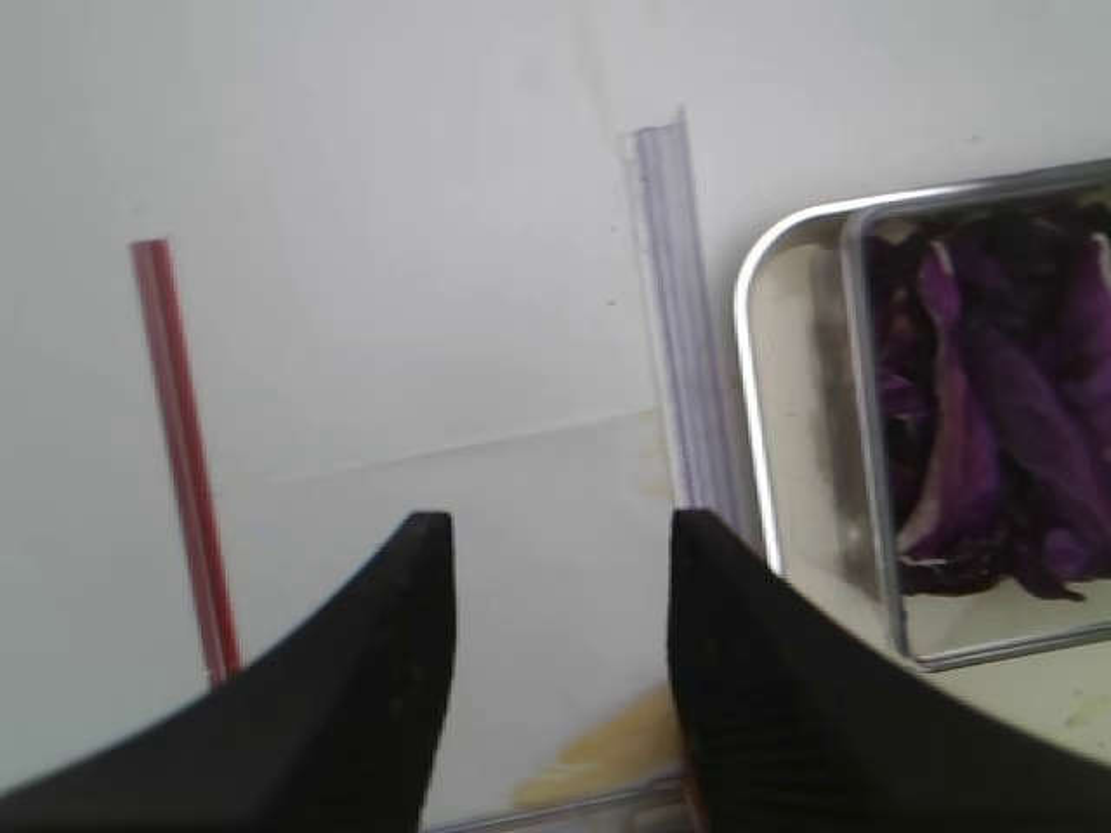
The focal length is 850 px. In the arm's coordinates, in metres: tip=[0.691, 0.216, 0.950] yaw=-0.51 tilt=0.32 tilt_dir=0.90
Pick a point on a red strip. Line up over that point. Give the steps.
Red strip: pixel (184, 450)
Going straight down, the gripper lands at: (528, 432)
Gap right in the picture ≈ -0.113 m
Gap up in the picture ≈ -0.005 m
Picture right, in the arm's axes = (cos(yaw), sin(yaw)) = (cos(-0.51), sin(-0.51)) = (0.873, -0.488)
Picture up, in the arm's axes = (-sin(yaw), cos(yaw)) = (0.488, 0.873)
Move = gap right × picture right + gap up × picture up = -0.113 × (0.873, -0.488) + (-0.005) × (0.488, 0.873) = (-0.101, 0.051) m
New position = tip + move = (0.691, 0.216) + (-0.101, 0.051) = (0.590, 0.267) m
Distance to move = √((-0.101)² + 0.051²) = 0.113 m
Lined up already (within 0.02 m)? 0.113 ≥ 0.02, so no
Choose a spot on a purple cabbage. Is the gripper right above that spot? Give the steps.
Purple cabbage: pixel (992, 419)
Going straight down, the gripper lands at: (528, 432)
Gap right in the picture ≈ 0.137 m
Gap up in the picture ≈ 0.007 m
Picture right, in the arm's axes = (cos(yaw), sin(yaw)) = (cos(-0.51), sin(-0.51)) = (0.873, -0.488)
Picture up, in the arm's axes = (-sin(yaw), cos(yaw)) = (0.488, 0.873)
Move = gap right × picture right + gap up × picture up = 0.137 × (0.873, -0.488) + 0.007 × (0.488, 0.873) = (0.123, -0.061) m
New position = tip + move = (0.691, 0.216) + (0.123, -0.061) = (0.814, 0.155) m
Distance to move = √(0.123² + (-0.061)²) = 0.137 m
Lined up (within 0.02 m)? 0.137 ≥ 0.02, so no
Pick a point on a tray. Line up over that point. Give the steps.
Tray: pixel (752, 330)
Going straight down, the gripper lands at: (528, 432)
Gap right in the picture ≈ 0.075 m
Gap up in the picture ≈ 0.034 m
Picture right, in the arm's axes = (cos(yaw), sin(yaw)) = (cos(-0.51), sin(-0.51)) = (0.873, -0.488)
Picture up, in the arm's axes = (-sin(yaw), cos(yaw)) = (0.488, 0.873)
Move = gap right × picture right + gap up × picture up = 0.075 × (0.873, -0.488) + 0.034 × (0.488, 0.873) = (0.082, -0.007) m
New position = tip + move = (0.691, 0.216) + (0.082, -0.007) = (0.773, 0.209) m
Distance to move = √(0.082² + (-0.007)²) = 0.082 m
Lined up already (within 0.02 m)? 0.082 ≥ 0.02, so no
